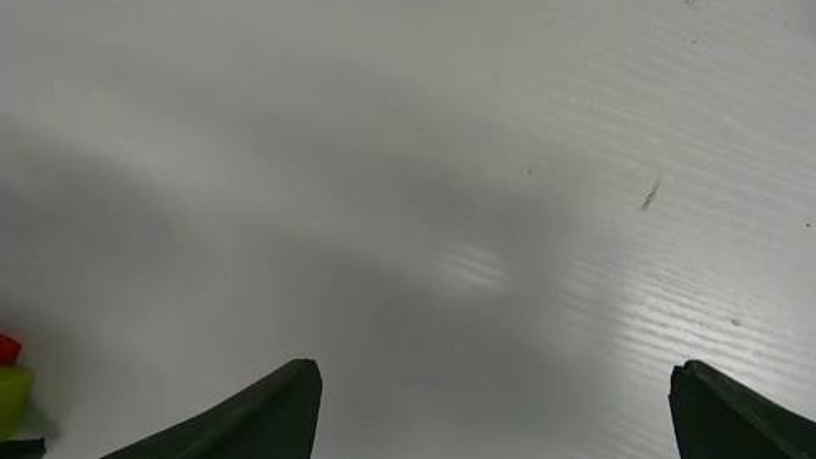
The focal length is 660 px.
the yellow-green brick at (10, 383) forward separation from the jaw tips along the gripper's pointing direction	2.1 inches
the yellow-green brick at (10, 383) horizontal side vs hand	left
